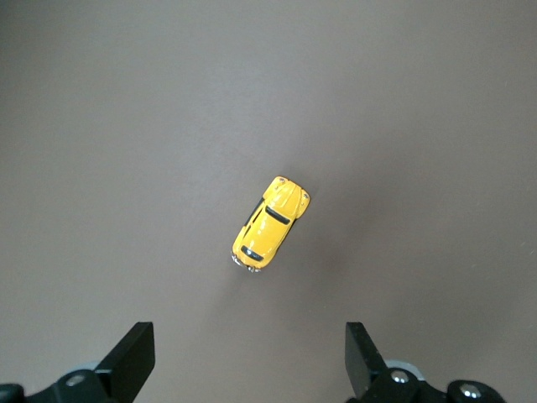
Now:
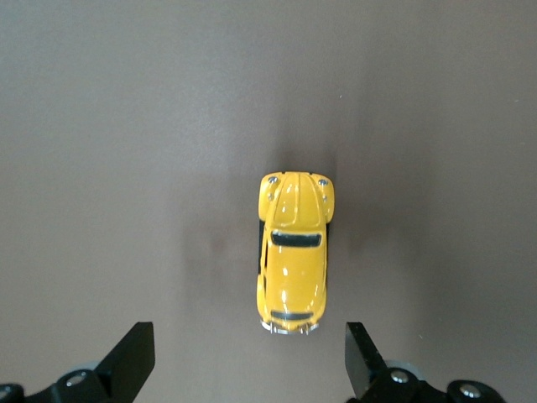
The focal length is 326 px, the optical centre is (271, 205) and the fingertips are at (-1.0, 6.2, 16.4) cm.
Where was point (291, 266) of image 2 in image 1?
[266, 228]
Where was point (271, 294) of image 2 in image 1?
[247, 238]
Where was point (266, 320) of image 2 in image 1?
[234, 251]
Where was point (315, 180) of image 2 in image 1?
[302, 193]
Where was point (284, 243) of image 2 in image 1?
[269, 214]
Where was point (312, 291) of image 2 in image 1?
[269, 247]
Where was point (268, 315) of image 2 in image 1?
[238, 248]
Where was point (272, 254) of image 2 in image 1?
[260, 217]
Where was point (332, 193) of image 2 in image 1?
[307, 204]
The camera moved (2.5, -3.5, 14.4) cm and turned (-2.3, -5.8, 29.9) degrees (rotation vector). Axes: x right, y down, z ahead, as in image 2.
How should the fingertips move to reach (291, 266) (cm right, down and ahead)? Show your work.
Same point in image 1: (266, 228)
Lens distortion: small
Corrected for the turn = (266, 228) rotated by (2.3, 5.8, -29.9) degrees = (306, 207)
Disparity in y = 207 - 266 = -59 px
Pixels from centre = 207 - 205 = 2 px
Depth = (focal length * move down - pixels from centre * move ahead) / disparity = (326 * (-3.5) - 2 * 14.4) / (-59) = (-1141 - 28.8) / (-59) = -1169.8 / (-59) = 19.8 cm
Right of the camera = (x - centre x) * depth / focal length = (291 - 271) * 19.8 / 326 = 1.2 cm
Down from the camera = (y - centre y) * depth / focal length = (266 - 205) * 19.8 / 326 = 3.7 cm
Offset = (right, down, depth) - fingertips = (1.2, 3.7, 19.8) - (-1.0, 6.2, 16.4) = (2.2, -2.5, 3.4) cm
Would the fingertips close on that exact spot? no
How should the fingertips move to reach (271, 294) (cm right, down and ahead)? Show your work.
Same point in image 1: (247, 238)
Lens distortion: small
Corrected for the turn = (247, 238) rotated by (2.3, 5.8, -29.9) degrees = (295, 225)
Disparity in y = 225 - 294 = -69 px
Pixels from centre = 225 - 205 = 20 px
Depth = (focal length * move down - pixels from centre * move ahead) / disparity = (326 * (-3.5) - 20 * 14.4) / (-69) = (-1141 - 288) / (-69) = -1429 / (-69) = 20.7 cm
Right of the camera = (x - centre x) * depth / focal length = (271 - 271) * 20.7 / 326 = 0.0 cm
Down from the camera = (y - centre y) * depth / focal length = (294 - 205) * 20.7 / 326 = 5.7 cm
Offset = (right, down, depth) - fingertips = (0.0, 5.7, 20.7) - (-1.0, 6.2, 16.4) = (1.0, -0.5, 4.3) cm
Would the fingertips close on that exact spot? no
